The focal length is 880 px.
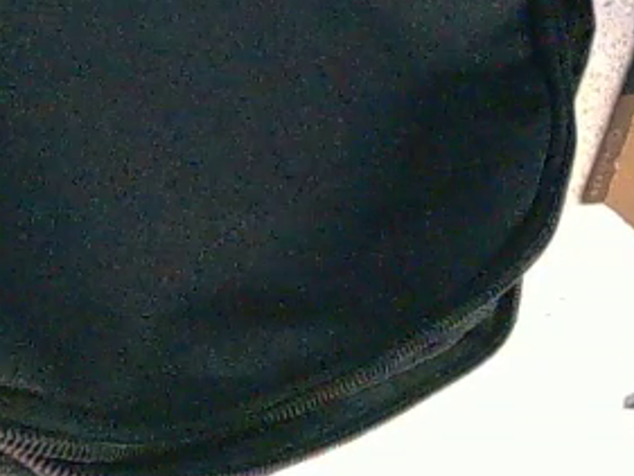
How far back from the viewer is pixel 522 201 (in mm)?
298

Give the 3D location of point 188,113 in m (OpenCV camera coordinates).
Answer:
(-0.037, -0.036, 0.249)

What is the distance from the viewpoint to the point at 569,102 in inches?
12.04

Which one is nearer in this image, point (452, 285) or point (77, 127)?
point (77, 127)

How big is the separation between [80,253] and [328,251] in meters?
0.076

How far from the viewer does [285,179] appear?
0.266 meters

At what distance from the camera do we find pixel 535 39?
30.6 cm

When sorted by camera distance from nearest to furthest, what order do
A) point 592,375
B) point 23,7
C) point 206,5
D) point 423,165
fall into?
1. point 23,7
2. point 206,5
3. point 423,165
4. point 592,375

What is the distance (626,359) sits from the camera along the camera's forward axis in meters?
0.426

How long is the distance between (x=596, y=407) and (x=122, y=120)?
10.62 inches

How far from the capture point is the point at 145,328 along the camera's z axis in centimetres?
22.8

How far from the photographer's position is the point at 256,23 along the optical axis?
26.4 cm

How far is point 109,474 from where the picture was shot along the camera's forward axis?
0.655ft

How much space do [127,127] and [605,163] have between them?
24.8 cm

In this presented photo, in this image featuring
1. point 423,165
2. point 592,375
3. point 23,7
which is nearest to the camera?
point 23,7

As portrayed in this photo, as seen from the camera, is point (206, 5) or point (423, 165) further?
point (423, 165)

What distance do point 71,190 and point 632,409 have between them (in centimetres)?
29.9

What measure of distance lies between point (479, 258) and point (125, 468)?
0.436ft

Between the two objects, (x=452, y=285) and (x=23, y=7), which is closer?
(x=23, y=7)

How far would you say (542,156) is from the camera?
0.997ft

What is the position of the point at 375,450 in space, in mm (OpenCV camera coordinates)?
(20, 76, 331)

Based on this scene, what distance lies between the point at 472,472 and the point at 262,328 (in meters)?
0.154

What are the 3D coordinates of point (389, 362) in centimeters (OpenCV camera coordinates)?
(2.0, 3.5, 25.8)
